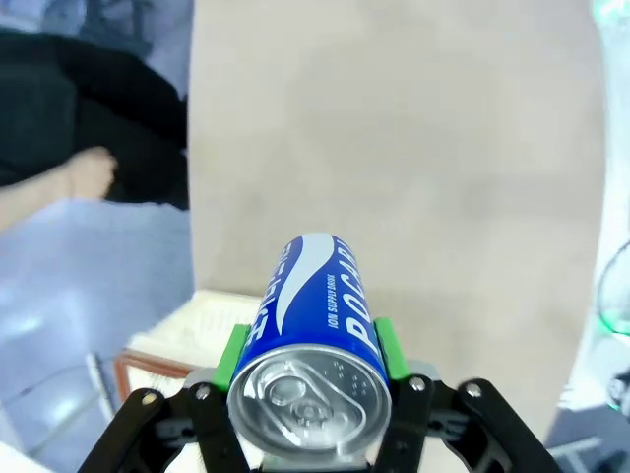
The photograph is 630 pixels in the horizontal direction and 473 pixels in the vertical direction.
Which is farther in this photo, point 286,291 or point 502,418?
point 286,291

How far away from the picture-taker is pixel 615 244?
1.708ft

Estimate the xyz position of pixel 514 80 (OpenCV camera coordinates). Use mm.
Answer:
(262, -212, 381)

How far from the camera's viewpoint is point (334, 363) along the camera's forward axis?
3.97 inches

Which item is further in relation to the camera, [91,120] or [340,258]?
[91,120]

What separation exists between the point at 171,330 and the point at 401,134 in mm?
354

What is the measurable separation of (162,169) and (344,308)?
77.5 cm

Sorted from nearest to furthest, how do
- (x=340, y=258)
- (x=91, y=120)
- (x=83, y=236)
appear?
(x=340, y=258) < (x=91, y=120) < (x=83, y=236)

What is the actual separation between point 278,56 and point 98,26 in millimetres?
1074

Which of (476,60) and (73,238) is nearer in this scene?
(476,60)

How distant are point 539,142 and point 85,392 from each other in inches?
92.95

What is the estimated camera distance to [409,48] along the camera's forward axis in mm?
394

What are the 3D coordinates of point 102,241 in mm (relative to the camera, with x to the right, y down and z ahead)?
(-991, -5, 1483)

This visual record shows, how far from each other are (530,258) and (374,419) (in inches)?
16.66

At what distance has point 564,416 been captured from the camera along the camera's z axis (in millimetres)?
1398

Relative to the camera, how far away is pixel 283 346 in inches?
3.92

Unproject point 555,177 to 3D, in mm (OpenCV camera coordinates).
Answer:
(325, -87, 397)

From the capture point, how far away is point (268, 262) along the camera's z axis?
472 mm

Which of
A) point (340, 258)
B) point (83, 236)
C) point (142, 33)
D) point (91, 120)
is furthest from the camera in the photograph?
point (83, 236)

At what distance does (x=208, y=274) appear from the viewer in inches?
19.18

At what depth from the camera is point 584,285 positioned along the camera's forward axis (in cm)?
41.8

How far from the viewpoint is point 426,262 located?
17.48 inches

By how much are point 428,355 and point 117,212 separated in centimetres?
145.5
